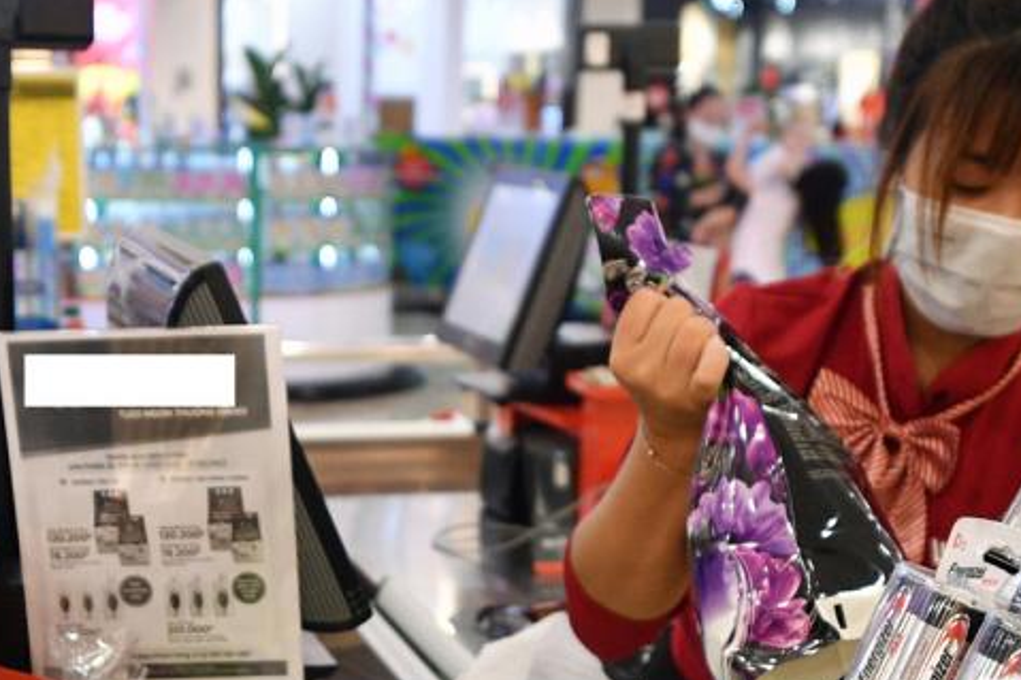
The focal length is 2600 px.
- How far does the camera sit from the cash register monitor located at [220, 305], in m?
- Depth: 1.57m.
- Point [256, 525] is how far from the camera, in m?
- Depth: 1.48m.
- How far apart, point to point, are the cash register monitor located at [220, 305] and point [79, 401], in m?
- Best guess: 0.16m.
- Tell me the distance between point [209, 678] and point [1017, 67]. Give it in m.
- About 0.56m, straight-line.
